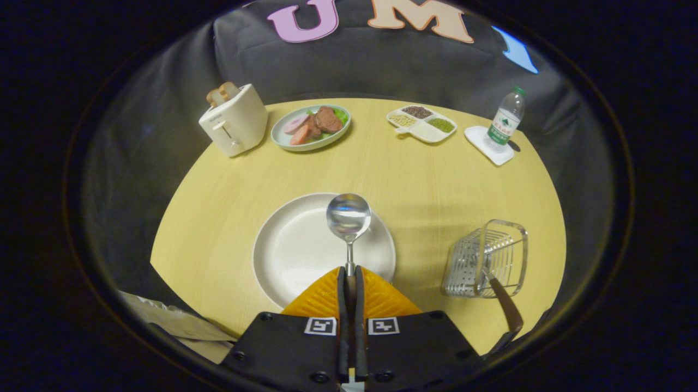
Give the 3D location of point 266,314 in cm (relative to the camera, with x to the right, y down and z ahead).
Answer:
(-4.2, 6.2, 6.3)

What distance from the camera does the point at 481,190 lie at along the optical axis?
29.8 cm

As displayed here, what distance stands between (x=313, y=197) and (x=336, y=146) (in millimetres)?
181

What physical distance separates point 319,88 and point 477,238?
0.754m

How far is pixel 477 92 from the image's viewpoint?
0.382 meters

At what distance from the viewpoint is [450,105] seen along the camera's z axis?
488 millimetres

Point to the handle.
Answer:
(507, 307)

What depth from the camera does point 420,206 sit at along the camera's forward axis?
30.0 cm

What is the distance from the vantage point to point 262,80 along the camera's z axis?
529 millimetres

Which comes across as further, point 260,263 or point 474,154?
point 474,154

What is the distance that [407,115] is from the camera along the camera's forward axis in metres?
0.425

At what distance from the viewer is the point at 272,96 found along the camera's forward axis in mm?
623

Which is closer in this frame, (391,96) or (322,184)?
(322,184)

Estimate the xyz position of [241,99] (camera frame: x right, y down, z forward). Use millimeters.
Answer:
(-284, -306, 315)

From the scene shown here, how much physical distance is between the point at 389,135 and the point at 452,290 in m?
0.394

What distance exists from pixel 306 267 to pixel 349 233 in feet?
0.476

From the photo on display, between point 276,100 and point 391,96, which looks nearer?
point 391,96

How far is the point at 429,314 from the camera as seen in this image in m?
0.063
